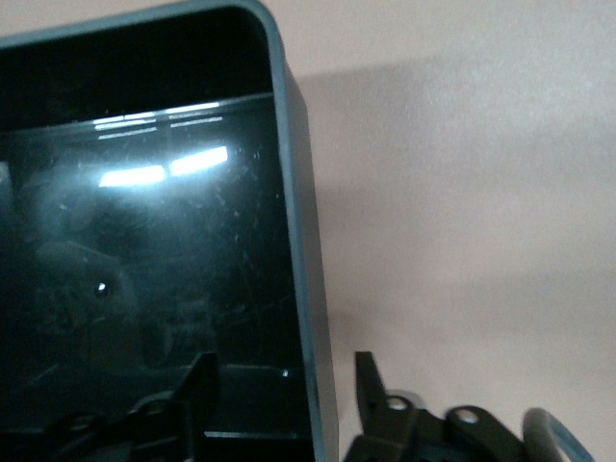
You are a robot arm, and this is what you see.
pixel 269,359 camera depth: 9.6 inches.
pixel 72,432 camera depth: 3.9 inches.
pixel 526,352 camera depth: 8.7 inches.
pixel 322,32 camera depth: 8.0 inches.
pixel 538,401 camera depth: 8.8 inches.
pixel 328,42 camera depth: 8.0 inches.
